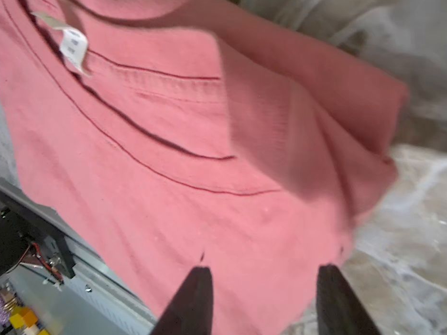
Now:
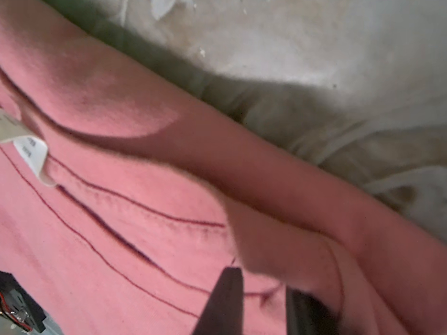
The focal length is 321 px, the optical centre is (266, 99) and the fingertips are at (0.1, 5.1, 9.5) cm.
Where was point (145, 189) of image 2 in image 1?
[162, 55]
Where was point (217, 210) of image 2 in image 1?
[214, 59]
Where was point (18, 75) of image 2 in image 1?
out of view
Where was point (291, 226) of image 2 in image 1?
[270, 70]
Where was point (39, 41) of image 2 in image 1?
out of view
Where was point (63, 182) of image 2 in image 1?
[98, 77]
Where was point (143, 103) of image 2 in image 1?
out of view
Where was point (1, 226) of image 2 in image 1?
[41, 156]
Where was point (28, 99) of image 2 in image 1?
[74, 0]
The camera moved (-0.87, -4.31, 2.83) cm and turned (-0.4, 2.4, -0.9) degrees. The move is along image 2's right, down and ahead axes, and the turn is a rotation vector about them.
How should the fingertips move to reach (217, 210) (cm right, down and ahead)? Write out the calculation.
In image 1: (214, 59)
Lens distortion: small
Without the rotation = (214, 59) rotated by (0.4, -2.4, 0.9) degrees = (201, 55)
Parallax in y = 55 - 210 = -155 px
Pixels from centre = 55 - 99 = -44 px
Depth = (focal length × move down - pixels from centre × move ahead) / parallax = (321 × (-4.31) - (-44) × 2.83) / (-155) = (-1383.51 - (-124.52)) / (-155) = -1258.99 / (-155) = 8.1 cm
Right of the camera ≈ -1.2 cm
Down from the camera ≈ 2.6 cm
Offset = (right, down, depth) - fingertips = (-1.2, 2.6, 8.1) - (0.1, 5.1, 9.5) = (-1.3, -2.5, -1.4) cm
Would the fingertips close on that exact spot? no
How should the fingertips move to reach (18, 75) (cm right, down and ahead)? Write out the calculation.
In image 1: out of view, so can't triangulate
Estimated depth ≈ 10.8 cm
Right of the camera = (x - centre x) × depth / focal length = (18 - 266) × 10.8 / 321 = -8.3 cm
Down from the camera = (y - centre y) × depth / focal length = (75 - 99) × 10.8 / 321 = -0.8 cm
Offset = (right, down, depth) - fingertips = (-8.3, -0.8, 10.8) - (0.1, 5.1, 9.5) = (-8.4, -5.9, 1.3) cm
Would the fingertips close on that exact spot? no
